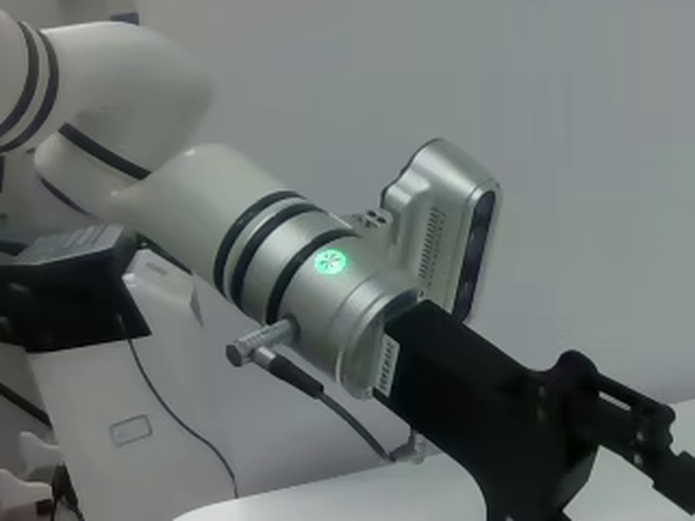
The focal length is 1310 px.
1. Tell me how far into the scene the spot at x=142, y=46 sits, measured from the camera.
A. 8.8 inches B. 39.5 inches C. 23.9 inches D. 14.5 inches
C
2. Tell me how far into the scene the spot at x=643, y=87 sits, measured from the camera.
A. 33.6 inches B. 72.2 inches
A
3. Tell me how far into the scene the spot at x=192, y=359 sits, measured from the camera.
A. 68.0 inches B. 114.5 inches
A
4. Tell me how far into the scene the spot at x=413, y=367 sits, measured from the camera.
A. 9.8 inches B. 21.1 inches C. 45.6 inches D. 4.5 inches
B
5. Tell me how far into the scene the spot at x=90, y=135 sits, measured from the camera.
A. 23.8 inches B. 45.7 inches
A
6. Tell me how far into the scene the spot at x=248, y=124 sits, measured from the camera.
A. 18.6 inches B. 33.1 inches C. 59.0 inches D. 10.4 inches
B
